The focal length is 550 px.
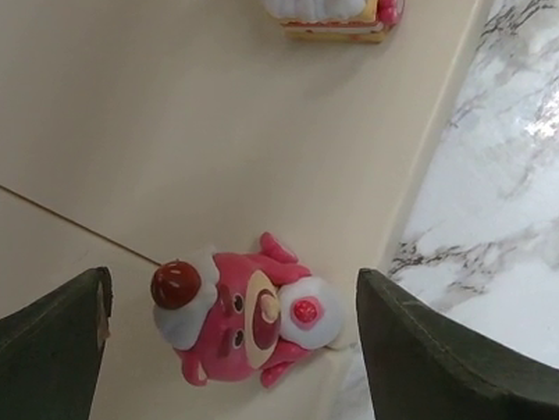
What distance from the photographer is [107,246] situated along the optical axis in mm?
221

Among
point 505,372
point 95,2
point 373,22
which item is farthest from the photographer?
point 95,2

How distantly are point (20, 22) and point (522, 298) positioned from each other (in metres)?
0.242

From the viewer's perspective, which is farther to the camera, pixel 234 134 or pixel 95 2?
pixel 95 2

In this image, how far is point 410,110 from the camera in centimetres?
18.5

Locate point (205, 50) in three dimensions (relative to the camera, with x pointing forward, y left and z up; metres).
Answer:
(0.214, 0.029, 0.063)

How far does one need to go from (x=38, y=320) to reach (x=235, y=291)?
56 mm

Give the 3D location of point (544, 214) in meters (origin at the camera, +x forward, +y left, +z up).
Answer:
(0.194, -0.093, -0.002)

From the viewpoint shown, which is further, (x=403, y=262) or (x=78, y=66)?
(x=78, y=66)

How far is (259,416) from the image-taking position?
7.62 inches

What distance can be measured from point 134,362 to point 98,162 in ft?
0.275

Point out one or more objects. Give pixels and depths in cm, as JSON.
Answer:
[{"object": "small red-pink toy", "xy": [246, 320], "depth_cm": 14.7}, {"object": "beige panel", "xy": [85, 82], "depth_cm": 23.2}]

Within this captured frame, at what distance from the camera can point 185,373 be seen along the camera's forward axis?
148 millimetres

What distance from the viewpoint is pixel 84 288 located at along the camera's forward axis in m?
0.126

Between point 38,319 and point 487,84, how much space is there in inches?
6.80

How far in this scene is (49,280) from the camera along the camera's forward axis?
0.229m

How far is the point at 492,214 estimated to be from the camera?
199mm

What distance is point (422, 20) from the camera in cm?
18.6
